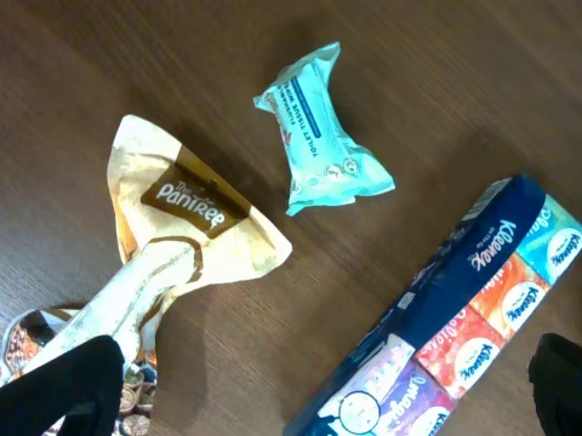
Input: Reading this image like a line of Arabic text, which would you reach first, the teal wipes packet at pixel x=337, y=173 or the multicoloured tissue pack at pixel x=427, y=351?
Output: the multicoloured tissue pack
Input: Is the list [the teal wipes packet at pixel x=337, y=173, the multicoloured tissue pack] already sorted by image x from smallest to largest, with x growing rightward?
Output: yes
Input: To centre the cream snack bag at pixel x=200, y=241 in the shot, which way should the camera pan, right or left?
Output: left
